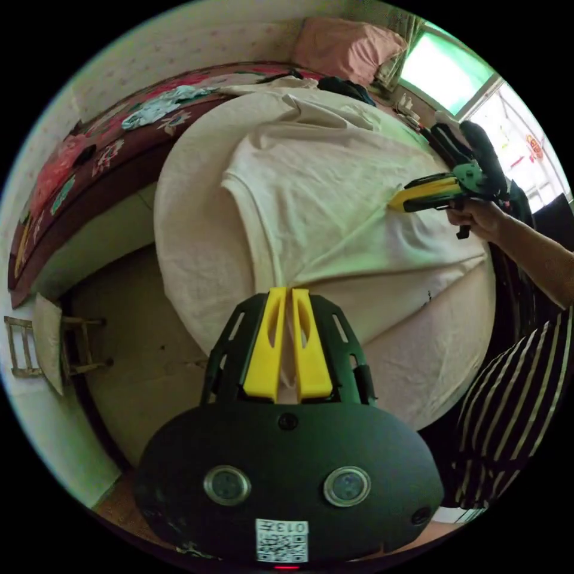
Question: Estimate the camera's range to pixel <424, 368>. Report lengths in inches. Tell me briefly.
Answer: The range from the camera to pixel <424, 368> is 7.6 inches.

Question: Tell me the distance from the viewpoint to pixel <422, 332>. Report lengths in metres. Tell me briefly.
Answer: The z-distance from the camera to pixel <422, 332> is 0.200 metres.

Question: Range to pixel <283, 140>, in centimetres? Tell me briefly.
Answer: Pixel <283, 140> appears at a camera distance of 21.9 centimetres.

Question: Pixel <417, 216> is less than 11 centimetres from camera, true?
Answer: no

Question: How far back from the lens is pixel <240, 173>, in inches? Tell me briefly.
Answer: Pixel <240, 173> lies at roughly 6.7 inches from the camera.

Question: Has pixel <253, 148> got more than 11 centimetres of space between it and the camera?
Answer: yes

